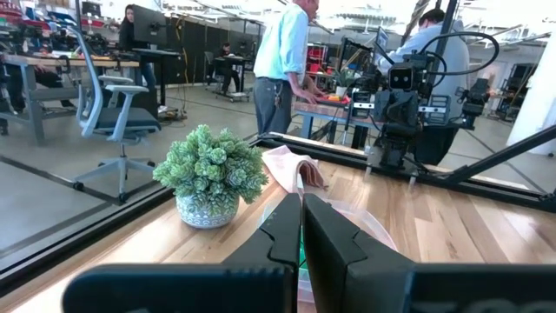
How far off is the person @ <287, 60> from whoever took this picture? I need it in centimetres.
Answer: 165.4cm
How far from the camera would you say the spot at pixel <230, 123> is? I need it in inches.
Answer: 155.5in
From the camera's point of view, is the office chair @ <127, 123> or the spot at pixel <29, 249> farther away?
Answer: the office chair @ <127, 123>
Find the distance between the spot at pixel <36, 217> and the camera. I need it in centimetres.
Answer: 155.3cm
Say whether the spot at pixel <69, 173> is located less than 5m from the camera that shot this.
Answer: yes
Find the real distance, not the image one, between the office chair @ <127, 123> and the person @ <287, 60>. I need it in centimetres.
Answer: 113.4cm
